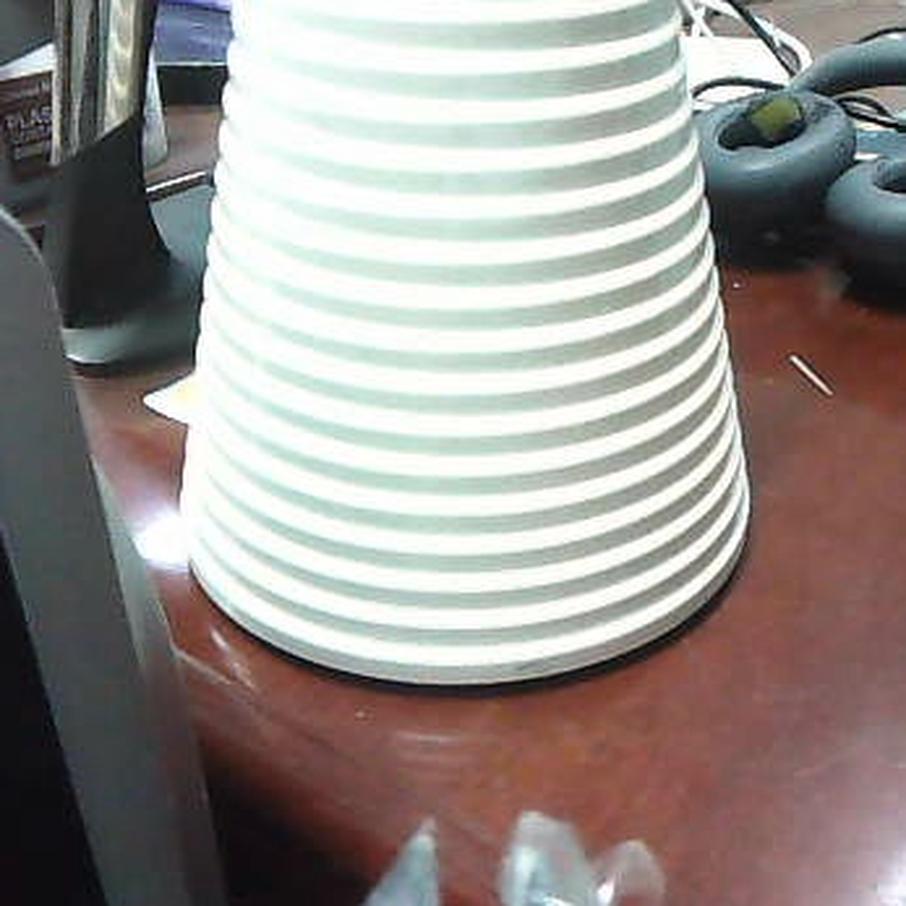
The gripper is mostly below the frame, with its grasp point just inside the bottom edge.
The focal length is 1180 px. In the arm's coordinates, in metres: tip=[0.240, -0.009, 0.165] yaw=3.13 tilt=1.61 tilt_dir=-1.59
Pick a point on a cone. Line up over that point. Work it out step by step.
Cone: pixel (473, 228)
Spot straight below the gripper: below the image
Gap right in the image ≈ -0.017 m
Gap up in the image ≈ 0.183 m
Image right, in the arm's axes = (cos(yaw), sin(yaw)) = (cos(3.13), sin(3.13)) = (-1.000, 0.012)
Image up, in the arm's axes = (-sin(yaw), cos(yaw)) = (-0.012, -1.000)
Move = gap right × image right + gap up × image up = -0.017 × (-1.000, 0.012) + 0.183 × (-0.012, -1.000) = (0.015, -0.183) m
Target = tip + move = (0.240, -0.009) + (0.015, -0.183) = (0.255, -0.192) m
Distance to move = √(0.015² + (-0.183)²) = 0.184 m
Lined up already (within 0.02 m)? 0.184 ≥ 0.02, so no
